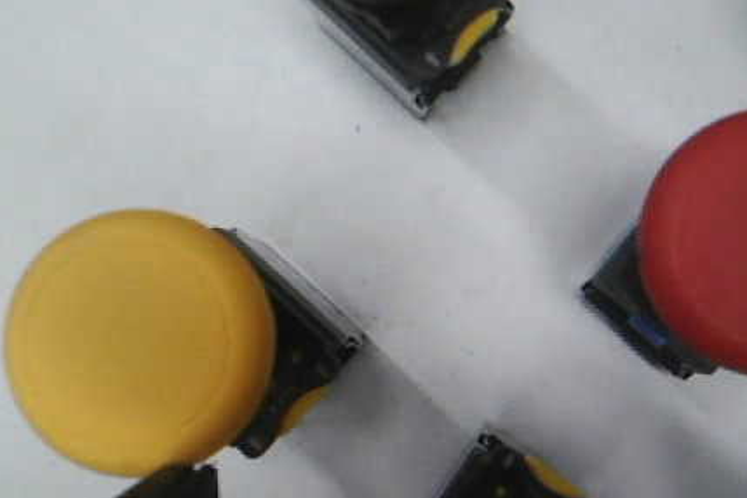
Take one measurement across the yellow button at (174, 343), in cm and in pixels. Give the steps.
Actual size ≈ 3.7 cm
Opposite edges: (6, 343), (274, 343)
Size in pixels = 274 − 6 = 268 px
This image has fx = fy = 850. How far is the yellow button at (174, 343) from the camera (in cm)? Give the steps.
Depth = focal length × actual size ÷ size in pixels = 850 × 3.7 ÷ 268 = 11.7 cm
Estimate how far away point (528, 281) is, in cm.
19.4
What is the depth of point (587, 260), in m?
0.194
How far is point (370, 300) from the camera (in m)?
0.195
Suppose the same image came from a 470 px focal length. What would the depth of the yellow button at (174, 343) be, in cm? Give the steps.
Depth = focal length × actual size ÷ size in pixels = 470 × 3.7 ÷ 268 = 6.5 cm
